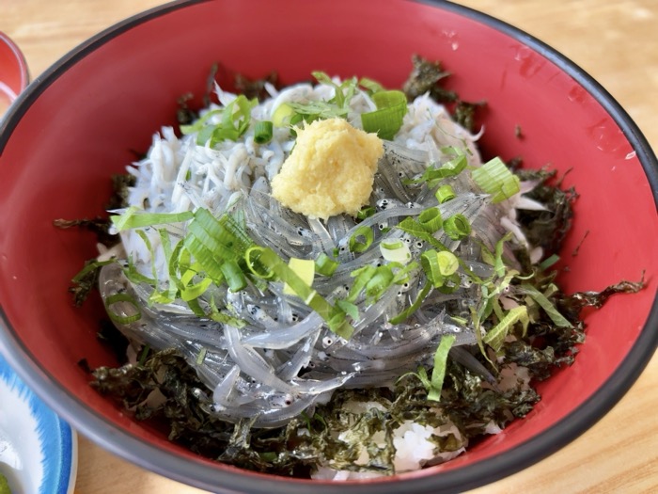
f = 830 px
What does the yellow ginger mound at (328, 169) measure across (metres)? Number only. 0.03
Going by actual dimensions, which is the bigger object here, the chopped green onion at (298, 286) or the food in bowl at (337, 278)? food in bowl
